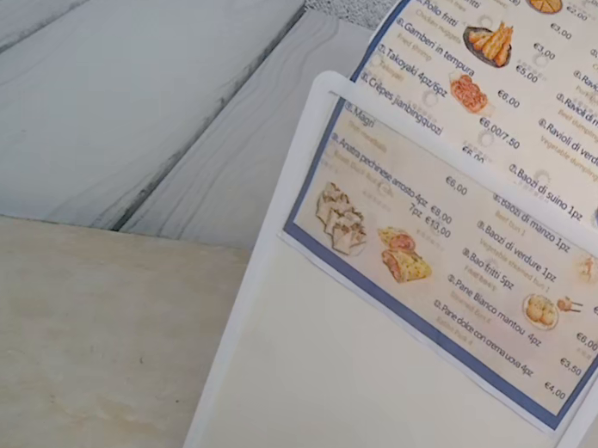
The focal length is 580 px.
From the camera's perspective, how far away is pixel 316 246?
1.176ft

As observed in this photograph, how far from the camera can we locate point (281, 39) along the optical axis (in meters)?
0.634

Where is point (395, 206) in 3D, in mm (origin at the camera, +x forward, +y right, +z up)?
(333, 54, 9)

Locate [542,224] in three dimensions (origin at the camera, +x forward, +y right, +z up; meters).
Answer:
(0.291, 0.126, 0.003)

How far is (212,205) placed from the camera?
0.691 meters

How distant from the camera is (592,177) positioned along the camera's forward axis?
28.2 cm

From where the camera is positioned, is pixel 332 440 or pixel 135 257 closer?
pixel 332 440

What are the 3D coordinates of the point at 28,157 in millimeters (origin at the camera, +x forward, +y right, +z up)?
(642, -216, 42)

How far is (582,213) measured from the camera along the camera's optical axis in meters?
0.282

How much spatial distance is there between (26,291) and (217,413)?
0.234 metres

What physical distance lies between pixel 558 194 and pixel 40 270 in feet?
1.493

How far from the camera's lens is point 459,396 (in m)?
0.315

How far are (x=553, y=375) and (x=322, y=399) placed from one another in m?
0.145

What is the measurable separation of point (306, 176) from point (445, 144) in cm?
8.4

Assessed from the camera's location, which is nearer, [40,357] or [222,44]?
[40,357]

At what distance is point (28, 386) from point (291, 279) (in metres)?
0.229

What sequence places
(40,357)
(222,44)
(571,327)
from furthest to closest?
1. (222,44)
2. (40,357)
3. (571,327)

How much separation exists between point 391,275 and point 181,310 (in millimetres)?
296

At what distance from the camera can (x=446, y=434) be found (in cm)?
32.0

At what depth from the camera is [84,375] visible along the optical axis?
503mm

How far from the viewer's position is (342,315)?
1.152 feet

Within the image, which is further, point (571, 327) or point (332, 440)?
point (332, 440)

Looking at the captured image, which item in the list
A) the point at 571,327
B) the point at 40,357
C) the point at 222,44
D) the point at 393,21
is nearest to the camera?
the point at 571,327
